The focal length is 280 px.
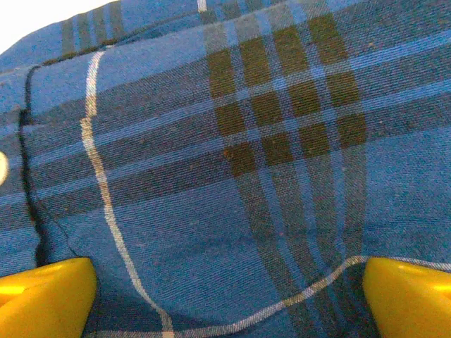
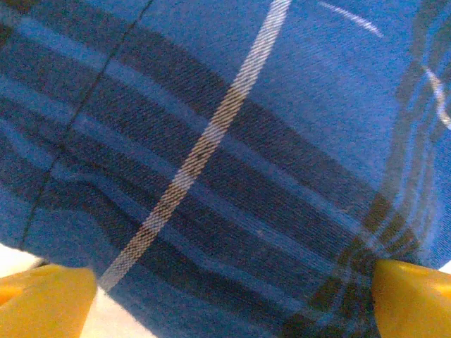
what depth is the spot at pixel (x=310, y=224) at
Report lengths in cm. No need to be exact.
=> 8cm.
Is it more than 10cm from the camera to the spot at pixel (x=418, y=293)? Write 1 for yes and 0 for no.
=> 0
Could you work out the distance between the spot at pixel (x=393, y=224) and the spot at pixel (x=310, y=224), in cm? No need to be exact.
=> 3cm.
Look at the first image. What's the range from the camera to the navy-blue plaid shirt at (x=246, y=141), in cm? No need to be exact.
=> 9cm.
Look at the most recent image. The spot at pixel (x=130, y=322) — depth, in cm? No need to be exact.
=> 10cm.
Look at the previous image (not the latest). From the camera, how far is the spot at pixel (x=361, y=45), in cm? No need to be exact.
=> 9cm.
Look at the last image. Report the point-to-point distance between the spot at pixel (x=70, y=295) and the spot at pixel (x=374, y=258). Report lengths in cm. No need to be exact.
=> 9cm.
